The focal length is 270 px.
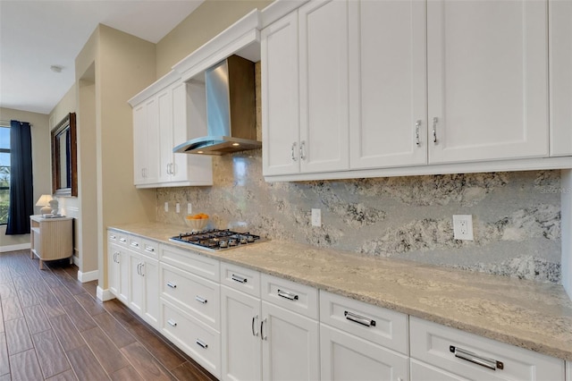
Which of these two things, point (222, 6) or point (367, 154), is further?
point (222, 6)

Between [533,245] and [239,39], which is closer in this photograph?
[533,245]

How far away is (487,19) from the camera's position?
1.05 metres

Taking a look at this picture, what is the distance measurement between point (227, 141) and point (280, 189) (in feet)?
1.79

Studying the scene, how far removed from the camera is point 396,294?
3.49 feet

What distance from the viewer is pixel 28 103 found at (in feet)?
19.3

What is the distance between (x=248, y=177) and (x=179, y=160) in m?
0.87

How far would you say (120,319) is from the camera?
2.81 metres

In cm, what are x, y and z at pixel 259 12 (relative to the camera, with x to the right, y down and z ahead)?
(-18, -118, 182)

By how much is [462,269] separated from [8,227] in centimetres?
846

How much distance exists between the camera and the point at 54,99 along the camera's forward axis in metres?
5.76

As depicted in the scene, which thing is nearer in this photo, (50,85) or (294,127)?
(294,127)

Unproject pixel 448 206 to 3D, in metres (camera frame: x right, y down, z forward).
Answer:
(0.82, 0.08, 1.39)

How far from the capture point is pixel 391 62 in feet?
4.25

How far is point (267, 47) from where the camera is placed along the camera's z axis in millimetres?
1863

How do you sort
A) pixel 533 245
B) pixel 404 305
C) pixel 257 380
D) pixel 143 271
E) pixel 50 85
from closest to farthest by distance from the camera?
1. pixel 404 305
2. pixel 533 245
3. pixel 257 380
4. pixel 143 271
5. pixel 50 85

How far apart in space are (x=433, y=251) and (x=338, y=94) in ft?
3.21

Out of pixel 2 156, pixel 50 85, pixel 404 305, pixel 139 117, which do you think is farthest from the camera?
pixel 2 156

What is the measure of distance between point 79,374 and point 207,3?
350 centimetres

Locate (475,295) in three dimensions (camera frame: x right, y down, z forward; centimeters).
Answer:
(72, 40, 105)

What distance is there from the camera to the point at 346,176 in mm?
1488

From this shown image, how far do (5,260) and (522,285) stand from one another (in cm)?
768

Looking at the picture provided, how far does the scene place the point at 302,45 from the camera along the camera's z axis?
1645 millimetres
